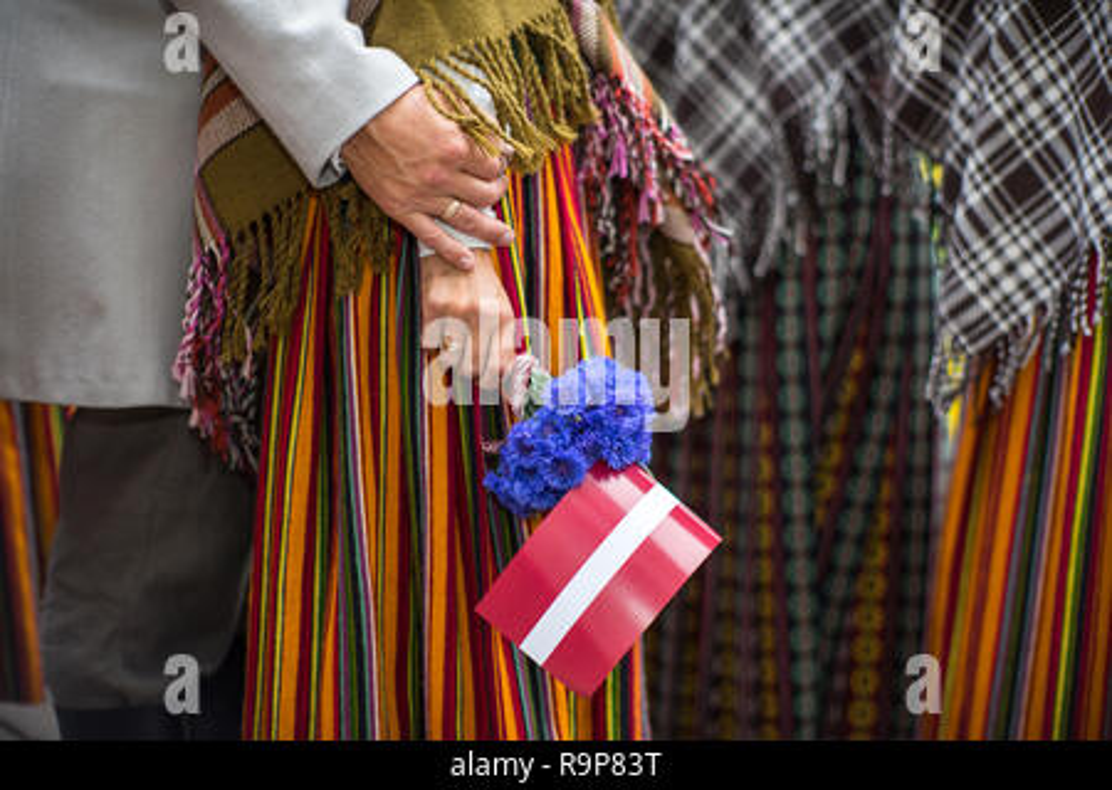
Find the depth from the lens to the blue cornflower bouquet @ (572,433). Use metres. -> From the viewpoint of this photo, the blue cornflower bouquet @ (572,433) is 1.522m away.
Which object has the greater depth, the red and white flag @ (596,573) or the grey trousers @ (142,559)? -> In terms of distance to the camera, between the red and white flag @ (596,573) and the grey trousers @ (142,559) the larger belongs to the grey trousers.
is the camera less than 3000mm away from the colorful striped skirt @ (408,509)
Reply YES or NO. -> YES
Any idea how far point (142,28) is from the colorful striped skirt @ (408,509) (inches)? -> As the crow flies, point (142,28) to the colorful striped skirt @ (408,509) is 23.8in.
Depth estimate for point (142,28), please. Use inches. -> Point (142,28) sits 67.0in from the camera.
